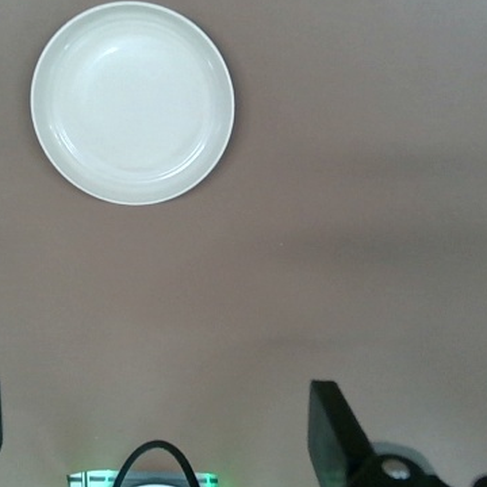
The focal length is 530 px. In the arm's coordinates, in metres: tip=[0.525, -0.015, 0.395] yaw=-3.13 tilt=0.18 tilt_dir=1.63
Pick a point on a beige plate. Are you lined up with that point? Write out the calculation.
Beige plate: at (133, 103)
Where the gripper would land: (175, 145)
Gap right in the image ≈ -0.042 m
Gap up in the image ≈ 0.044 m
Image right, in the arm's axes = (cos(yaw), sin(yaw)) = (cos(-3.13), sin(-3.13)) = (-1.000, -0.012)
Image up, in the arm's axes = (-sin(yaw), cos(yaw)) = (0.012, -1.000)
Move = gap right · image right + gap up · image up = -0.042 · (-1.000, -0.012) + 0.044 · (0.012, -1.000) = (0.043, -0.043) m
New position = tip + move = (0.525, -0.015) + (0.043, -0.043) = (0.568, -0.058) m
Distance to move = √(0.043² + (-0.043)²) = 0.061 m
Lined up (within 0.02 m)? 0.061 ≥ 0.02, so no
